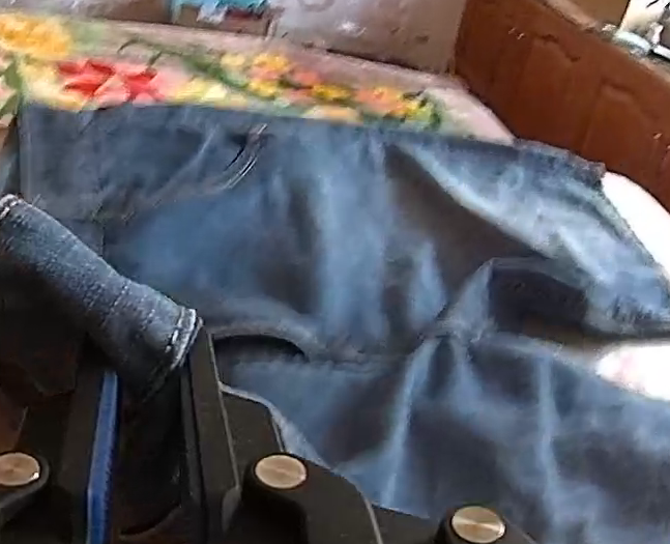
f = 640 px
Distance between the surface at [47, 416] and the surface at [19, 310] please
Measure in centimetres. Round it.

3 centimetres

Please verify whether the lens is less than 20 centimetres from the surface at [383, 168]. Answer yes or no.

no

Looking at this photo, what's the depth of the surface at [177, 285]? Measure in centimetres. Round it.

30 centimetres

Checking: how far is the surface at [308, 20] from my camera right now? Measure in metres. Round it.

2.06 metres

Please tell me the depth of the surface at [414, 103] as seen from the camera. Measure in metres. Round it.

1.43 metres

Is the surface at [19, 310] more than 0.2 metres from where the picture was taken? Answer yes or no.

no

